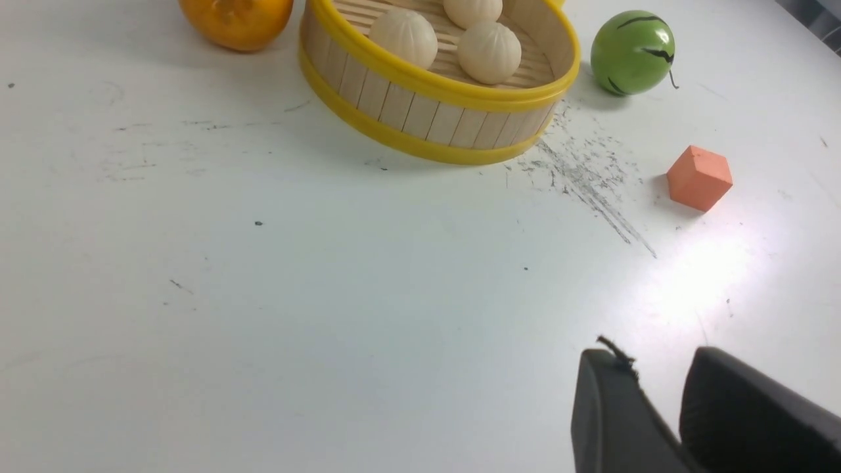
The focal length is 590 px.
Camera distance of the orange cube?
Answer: 19.1 inches.
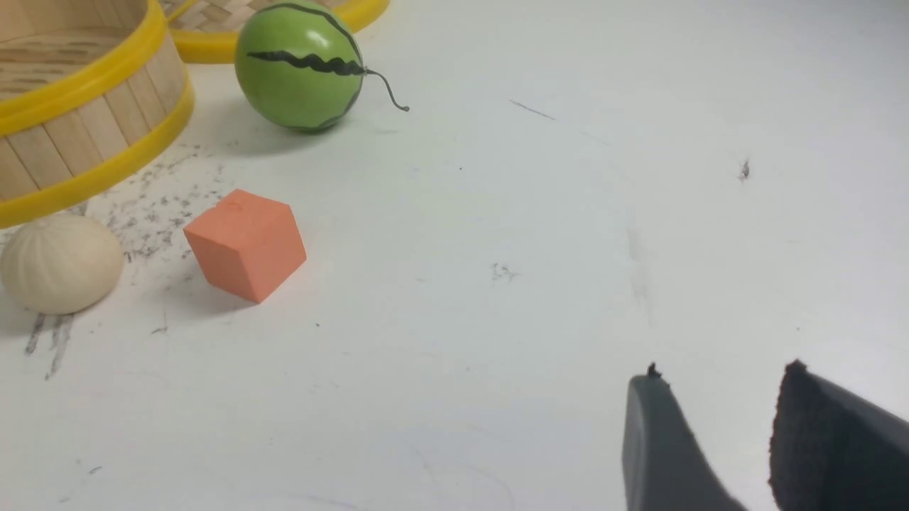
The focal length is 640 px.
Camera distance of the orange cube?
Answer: 11.5 inches.
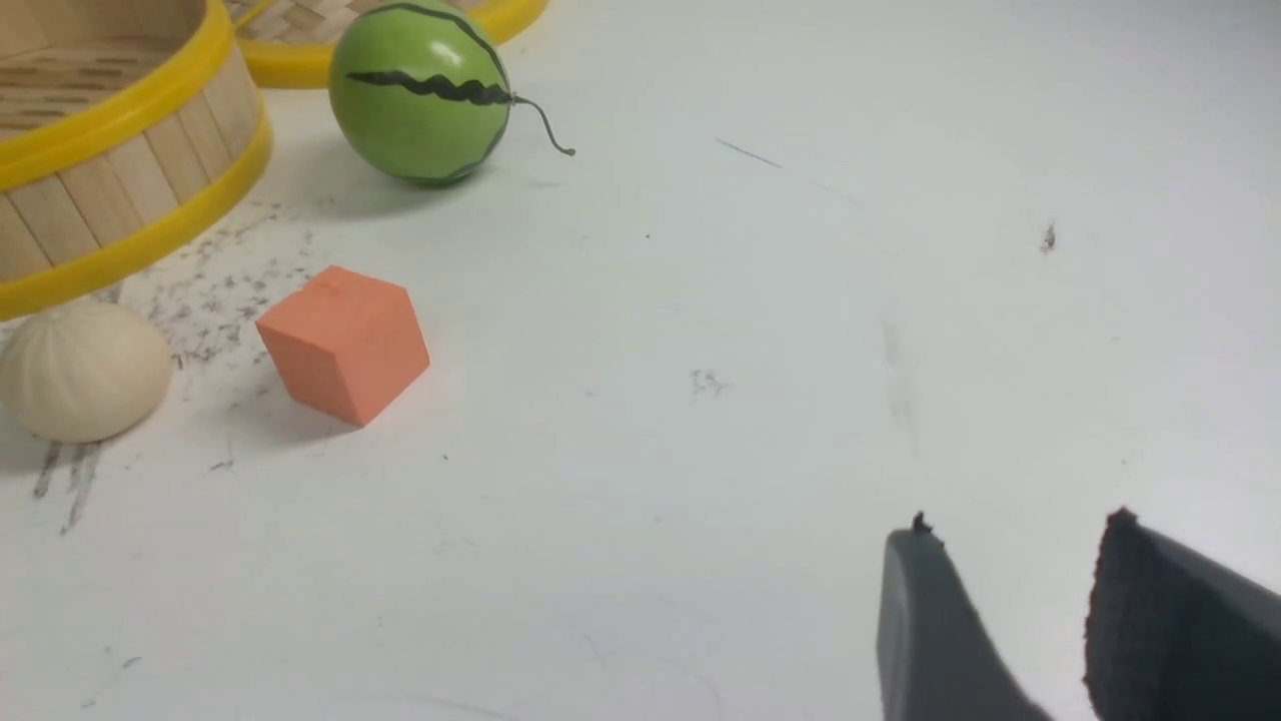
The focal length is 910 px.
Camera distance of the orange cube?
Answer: 11.5 inches.
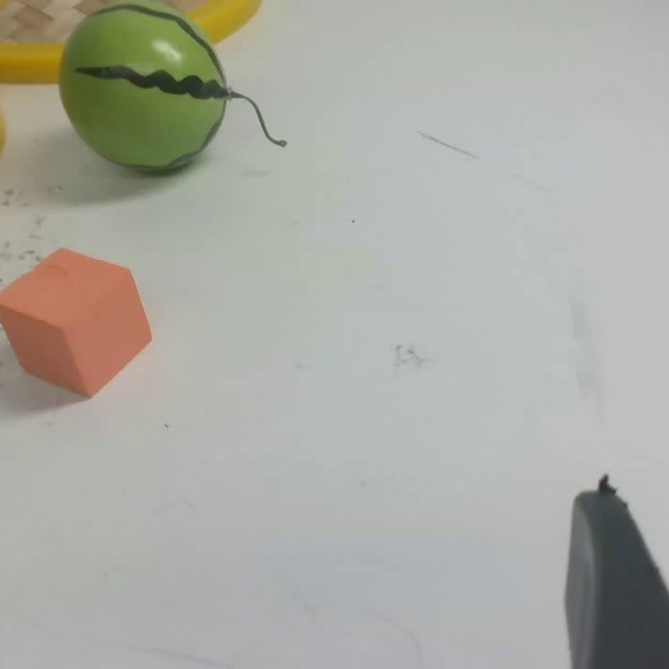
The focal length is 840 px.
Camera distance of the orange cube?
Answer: 11.6 inches.
